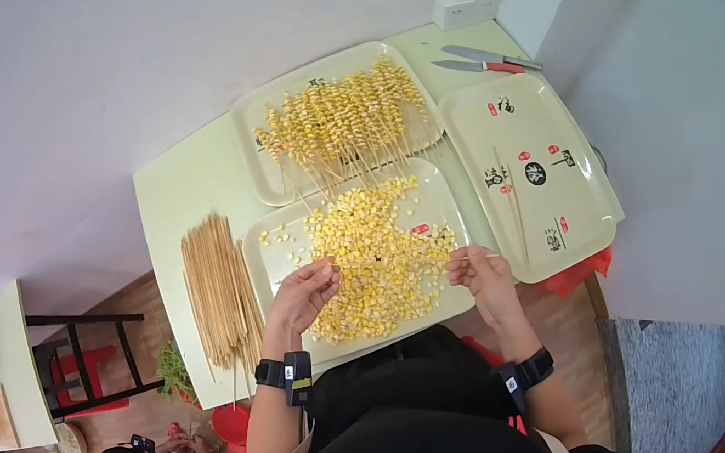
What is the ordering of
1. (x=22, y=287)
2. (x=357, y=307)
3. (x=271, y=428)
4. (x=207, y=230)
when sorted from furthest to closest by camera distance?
(x=22, y=287) > (x=207, y=230) > (x=357, y=307) > (x=271, y=428)

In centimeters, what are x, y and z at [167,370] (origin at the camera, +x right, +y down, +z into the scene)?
(-76.1, 56.2, 108.4)

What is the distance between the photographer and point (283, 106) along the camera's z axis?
651 mm

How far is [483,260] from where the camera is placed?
0.41 meters

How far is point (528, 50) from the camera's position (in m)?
0.63

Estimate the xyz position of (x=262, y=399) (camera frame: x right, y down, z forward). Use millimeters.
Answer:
(-124, 222, 379)

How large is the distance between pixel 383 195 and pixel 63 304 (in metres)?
1.22

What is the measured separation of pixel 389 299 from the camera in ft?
1.82

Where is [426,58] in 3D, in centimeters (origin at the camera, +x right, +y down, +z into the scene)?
(15.1, -36.9, 66.9)

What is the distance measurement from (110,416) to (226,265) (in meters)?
1.57

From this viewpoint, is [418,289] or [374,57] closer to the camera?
[418,289]

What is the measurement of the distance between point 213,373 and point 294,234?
31.4 centimetres

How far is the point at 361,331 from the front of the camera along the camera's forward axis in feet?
1.81

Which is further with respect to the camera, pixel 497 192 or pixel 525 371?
pixel 497 192

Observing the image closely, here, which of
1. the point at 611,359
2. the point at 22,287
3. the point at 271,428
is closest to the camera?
the point at 271,428

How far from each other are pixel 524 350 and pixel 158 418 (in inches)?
64.75

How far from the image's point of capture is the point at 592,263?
902 millimetres

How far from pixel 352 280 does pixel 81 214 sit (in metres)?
0.76

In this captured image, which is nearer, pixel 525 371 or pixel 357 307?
pixel 525 371

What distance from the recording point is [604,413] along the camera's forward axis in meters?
0.96

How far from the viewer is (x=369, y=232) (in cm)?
57.9

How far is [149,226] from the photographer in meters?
0.65

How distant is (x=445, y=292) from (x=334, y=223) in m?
0.23
